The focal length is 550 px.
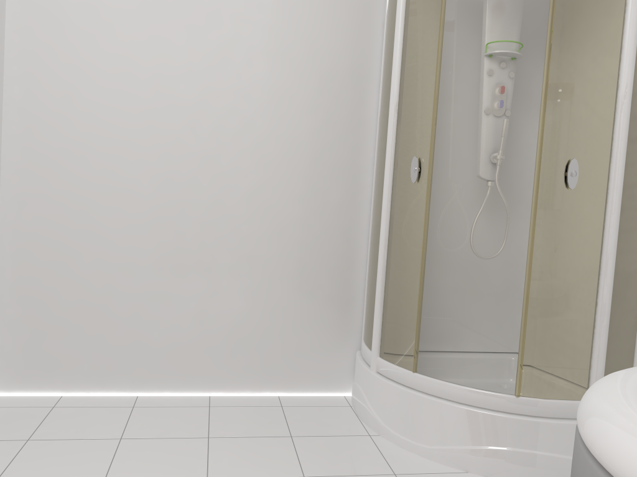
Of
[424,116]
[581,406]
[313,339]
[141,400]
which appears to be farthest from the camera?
[313,339]

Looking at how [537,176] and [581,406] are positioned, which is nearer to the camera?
[581,406]

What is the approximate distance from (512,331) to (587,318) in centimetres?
95

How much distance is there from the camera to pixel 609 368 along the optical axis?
2.02 meters

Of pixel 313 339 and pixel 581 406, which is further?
pixel 313 339

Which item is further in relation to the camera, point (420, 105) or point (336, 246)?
point (336, 246)

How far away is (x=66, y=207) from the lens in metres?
2.49

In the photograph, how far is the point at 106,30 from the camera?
246cm

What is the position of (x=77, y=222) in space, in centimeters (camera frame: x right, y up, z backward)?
(-109, 7, -250)

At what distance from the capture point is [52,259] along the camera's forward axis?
8.18 ft

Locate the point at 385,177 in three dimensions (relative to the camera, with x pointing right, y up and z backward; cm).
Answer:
(29, 26, -238)

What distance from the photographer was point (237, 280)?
2652mm

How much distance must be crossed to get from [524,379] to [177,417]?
143 cm

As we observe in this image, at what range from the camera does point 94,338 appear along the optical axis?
2.55 meters

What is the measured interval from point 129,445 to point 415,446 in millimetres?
1103

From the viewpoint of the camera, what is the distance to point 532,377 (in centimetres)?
200

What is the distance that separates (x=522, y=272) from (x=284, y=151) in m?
1.39

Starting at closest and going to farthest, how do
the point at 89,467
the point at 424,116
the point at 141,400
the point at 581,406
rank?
the point at 581,406
the point at 89,467
the point at 424,116
the point at 141,400

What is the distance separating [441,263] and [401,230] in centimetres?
61

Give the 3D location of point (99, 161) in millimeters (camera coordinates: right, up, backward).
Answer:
(-991, 348, -2499)

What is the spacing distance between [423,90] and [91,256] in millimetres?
1638

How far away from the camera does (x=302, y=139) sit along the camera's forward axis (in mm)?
2659

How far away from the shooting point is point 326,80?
8.73 ft
